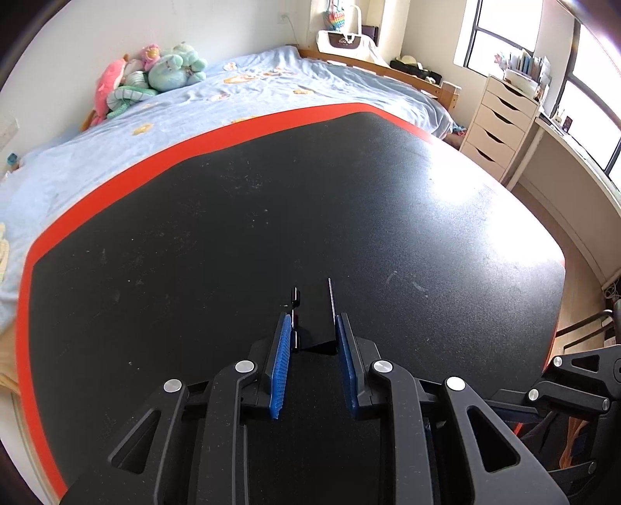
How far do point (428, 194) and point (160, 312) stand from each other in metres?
0.294

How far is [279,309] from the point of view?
6.41 inches

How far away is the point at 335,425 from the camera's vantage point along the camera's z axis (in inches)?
4.77

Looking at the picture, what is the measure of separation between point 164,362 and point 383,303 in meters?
0.164

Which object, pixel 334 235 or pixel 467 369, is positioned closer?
pixel 467 369

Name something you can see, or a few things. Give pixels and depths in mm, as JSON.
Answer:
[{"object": "black mat", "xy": [272, 218], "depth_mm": 210}, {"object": "bed", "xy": [194, 113], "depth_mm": 523}]

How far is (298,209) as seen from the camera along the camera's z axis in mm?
219

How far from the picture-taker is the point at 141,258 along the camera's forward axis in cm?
17.7

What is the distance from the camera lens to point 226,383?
0.067 metres

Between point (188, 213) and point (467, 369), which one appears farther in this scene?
point (188, 213)

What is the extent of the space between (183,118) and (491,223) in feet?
2.405

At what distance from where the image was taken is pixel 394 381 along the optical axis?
0.068m

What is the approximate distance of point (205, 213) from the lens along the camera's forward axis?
21.0cm

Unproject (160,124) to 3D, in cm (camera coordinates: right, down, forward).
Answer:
(-43.7, -39.5, 49.1)

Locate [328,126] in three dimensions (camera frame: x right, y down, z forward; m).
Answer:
(0.023, -0.216, 0.333)

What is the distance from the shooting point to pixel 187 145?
289 millimetres

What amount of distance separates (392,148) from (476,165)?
0.551ft

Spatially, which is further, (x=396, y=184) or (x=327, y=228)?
(x=396, y=184)
